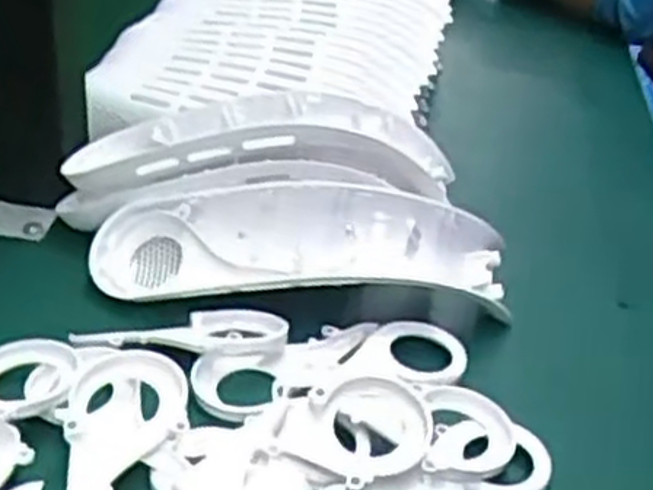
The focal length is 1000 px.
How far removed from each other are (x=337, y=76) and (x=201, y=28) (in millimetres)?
93

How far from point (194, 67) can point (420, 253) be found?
196 millimetres

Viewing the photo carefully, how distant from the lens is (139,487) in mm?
369

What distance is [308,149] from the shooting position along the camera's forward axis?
47.9cm

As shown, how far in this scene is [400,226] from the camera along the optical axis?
0.473 meters

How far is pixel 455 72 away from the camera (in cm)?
73.6

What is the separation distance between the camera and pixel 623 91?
0.781 meters

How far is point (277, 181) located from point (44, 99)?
127 mm

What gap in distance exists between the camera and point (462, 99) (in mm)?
718

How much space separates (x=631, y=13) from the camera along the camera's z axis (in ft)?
2.805

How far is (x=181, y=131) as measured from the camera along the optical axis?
0.526m

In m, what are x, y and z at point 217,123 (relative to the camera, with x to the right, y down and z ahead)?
(-0.057, -0.064, 0.525)

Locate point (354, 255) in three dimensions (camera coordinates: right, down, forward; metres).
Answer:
(0.013, 0.005, 0.478)

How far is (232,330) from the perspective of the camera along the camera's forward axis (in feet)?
1.509

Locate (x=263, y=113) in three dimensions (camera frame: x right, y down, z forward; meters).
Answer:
(-0.033, -0.068, 0.515)

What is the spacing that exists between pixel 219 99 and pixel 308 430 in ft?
0.771
